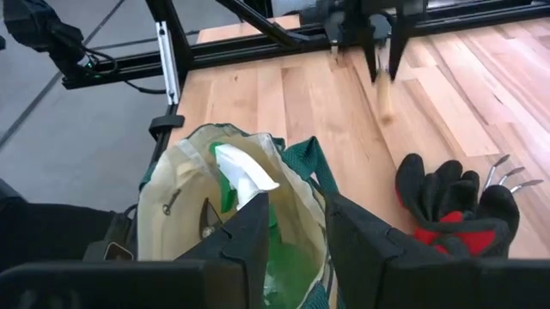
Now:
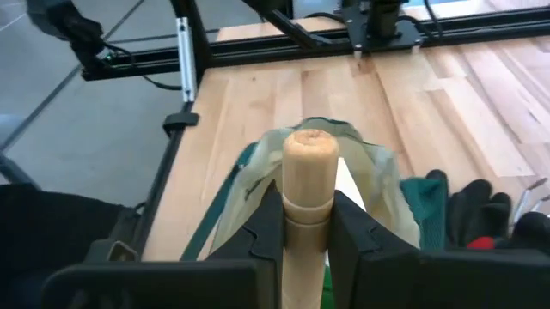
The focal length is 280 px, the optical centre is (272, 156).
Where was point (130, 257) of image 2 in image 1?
[125, 256]
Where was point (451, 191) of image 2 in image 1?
[426, 172]
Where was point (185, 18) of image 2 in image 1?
[164, 22]
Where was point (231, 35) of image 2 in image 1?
[211, 37]
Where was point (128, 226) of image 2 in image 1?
[121, 228]
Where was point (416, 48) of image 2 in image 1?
[389, 40]
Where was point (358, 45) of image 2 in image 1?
[335, 41]
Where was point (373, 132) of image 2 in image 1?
[352, 123]
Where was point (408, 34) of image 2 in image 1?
[381, 27]
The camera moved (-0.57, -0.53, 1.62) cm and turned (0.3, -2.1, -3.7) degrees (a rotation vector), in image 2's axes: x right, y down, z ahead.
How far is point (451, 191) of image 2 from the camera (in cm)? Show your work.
Same point in image 1: (426, 172)
Lens distortion: small
With the camera's turn undone = (426, 172) rotated by (-0.3, 2.1, 3.7) degrees = (438, 184)
Shift in x = 438 - 451 = -13 px
Pixels from centre = 438 - 272 = 166 px
Depth = (focal length * move right - pixels from centre * move ahead) / shift = (280 * (-0.57) - 166 * 1.62) / (-13) = (-159.6 - 268.92) / (-13) = -428.52 / (-13) = 33.0 cm
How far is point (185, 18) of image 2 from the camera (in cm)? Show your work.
Same point in image 1: (164, 22)
Lens distortion: small
With the camera's turn undone = (164, 22) rotated by (-0.3, 2.1, 3.7) degrees = (185, 19)
Shift in y = 19 - 18 = 1 px, too small to triangulate
Estimated depth ~ 50.7 cm
